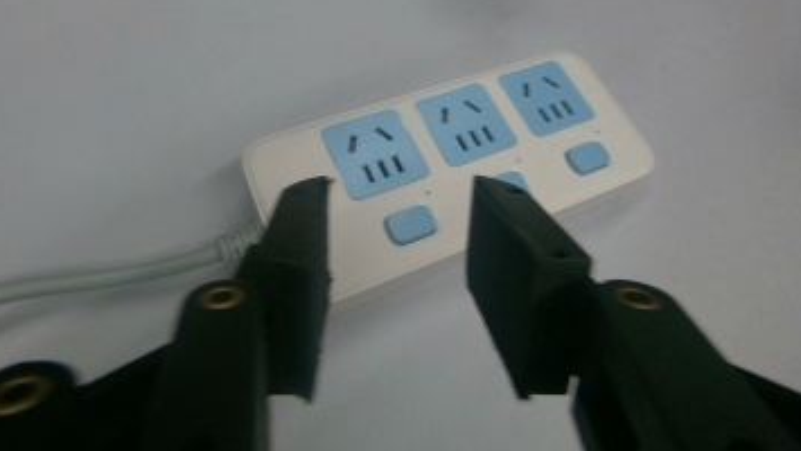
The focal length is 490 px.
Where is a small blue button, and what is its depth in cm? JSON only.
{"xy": [411, 224], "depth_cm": 18.3}
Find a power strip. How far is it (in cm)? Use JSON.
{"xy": [526, 125], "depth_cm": 20.9}
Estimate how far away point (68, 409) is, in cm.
5.5
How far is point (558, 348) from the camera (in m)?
0.08
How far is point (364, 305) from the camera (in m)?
0.20
